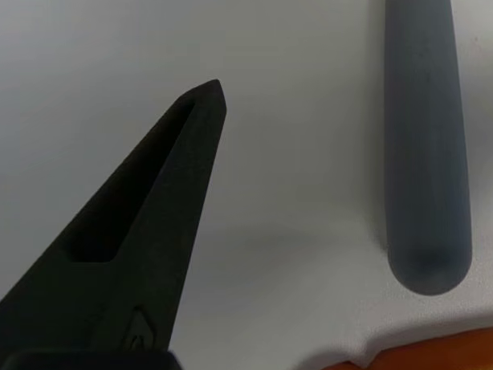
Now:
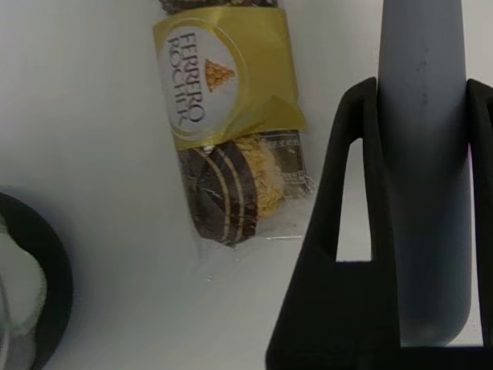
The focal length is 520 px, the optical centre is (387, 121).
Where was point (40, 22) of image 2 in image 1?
out of view
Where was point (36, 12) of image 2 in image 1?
out of view
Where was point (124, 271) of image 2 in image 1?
out of view
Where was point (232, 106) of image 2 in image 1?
out of view
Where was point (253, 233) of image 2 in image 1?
out of view
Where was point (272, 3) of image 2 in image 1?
out of view
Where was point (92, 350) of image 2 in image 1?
out of view
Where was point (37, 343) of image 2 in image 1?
out of view
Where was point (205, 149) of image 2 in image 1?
out of view
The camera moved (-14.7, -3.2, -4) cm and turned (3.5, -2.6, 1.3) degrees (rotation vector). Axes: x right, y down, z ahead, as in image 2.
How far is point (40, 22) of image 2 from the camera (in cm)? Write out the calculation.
In image 1: out of view, so can't triangulate
Depth ≈ 19.5 cm
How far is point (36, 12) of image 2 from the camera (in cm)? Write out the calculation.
In image 1: out of view, so can't triangulate
Depth ≈ 19.5 cm
